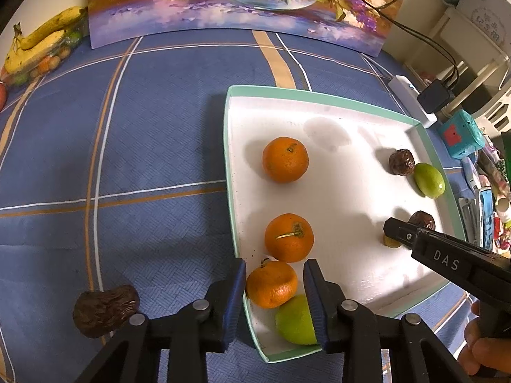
Planning a pinch grasp: is the orange at [285, 155] narrower than the 20 mm finger gap?
A. No
B. Yes
A
Which of these is closer to the viewer: the dark brown wrinkled date-like fruit at [422, 219] or the orange at [285, 155]?
A. the orange
B. the dark brown wrinkled date-like fruit
A
